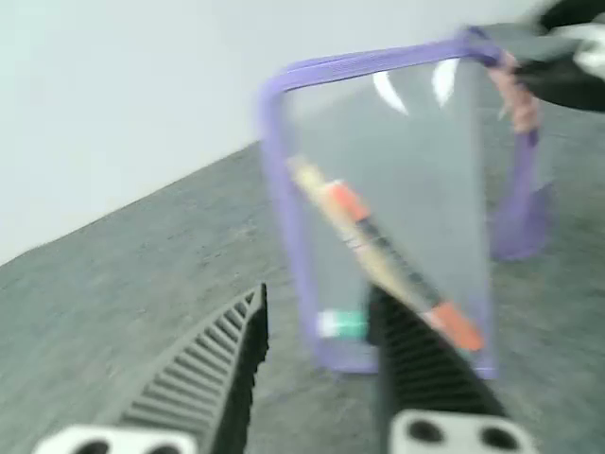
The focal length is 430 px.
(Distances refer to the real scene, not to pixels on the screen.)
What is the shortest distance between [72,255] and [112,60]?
225 mm

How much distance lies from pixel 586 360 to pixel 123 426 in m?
0.317

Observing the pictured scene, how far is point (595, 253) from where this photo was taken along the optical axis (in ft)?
1.166

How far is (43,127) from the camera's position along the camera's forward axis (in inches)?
18.42

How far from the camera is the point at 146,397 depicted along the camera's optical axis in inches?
3.37

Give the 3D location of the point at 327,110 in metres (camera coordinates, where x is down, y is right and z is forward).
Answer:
(-0.072, 0.016, 0.260)

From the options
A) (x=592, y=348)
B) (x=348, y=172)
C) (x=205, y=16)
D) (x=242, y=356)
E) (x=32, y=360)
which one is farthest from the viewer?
(x=205, y=16)

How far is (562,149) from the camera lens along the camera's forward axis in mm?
462

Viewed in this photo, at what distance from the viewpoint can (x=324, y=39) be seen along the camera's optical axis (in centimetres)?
60.9

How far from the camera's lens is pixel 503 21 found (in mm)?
779

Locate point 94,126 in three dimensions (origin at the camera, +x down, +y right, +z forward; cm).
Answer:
(-11.8, -23.8, 49.5)

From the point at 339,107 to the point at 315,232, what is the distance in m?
0.081

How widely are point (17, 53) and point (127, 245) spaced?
22.1cm

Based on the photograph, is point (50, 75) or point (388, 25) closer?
point (50, 75)

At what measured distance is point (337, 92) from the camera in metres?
0.255

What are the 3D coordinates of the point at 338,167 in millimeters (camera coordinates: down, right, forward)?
(-38, 24, 271)

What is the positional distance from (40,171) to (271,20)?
0.337 meters

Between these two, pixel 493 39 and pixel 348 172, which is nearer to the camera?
pixel 348 172

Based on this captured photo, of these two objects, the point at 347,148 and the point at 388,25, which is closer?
the point at 347,148

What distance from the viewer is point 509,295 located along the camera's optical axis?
13.45 inches

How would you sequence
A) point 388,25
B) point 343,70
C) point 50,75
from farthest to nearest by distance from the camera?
point 388,25 > point 50,75 > point 343,70

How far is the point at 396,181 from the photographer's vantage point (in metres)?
0.269

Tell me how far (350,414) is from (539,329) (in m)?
0.153
